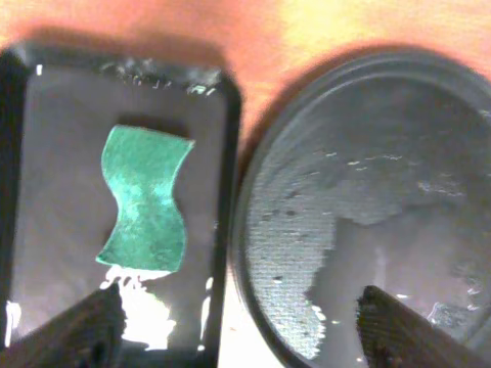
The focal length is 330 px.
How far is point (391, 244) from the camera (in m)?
0.348
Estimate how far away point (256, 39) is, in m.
0.314
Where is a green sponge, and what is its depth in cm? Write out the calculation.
Position in the image: (143, 153)
Opposite edges: (138, 269), (148, 130)
Size in the image = √((148 − 138)² + (269 − 130)²) = 139 px
Actual size ≈ 11.4 cm
Distance = focal length × actual size ÷ size in the image = 330 × 11.4 ÷ 139 = 27.1 cm
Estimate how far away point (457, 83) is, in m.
0.346
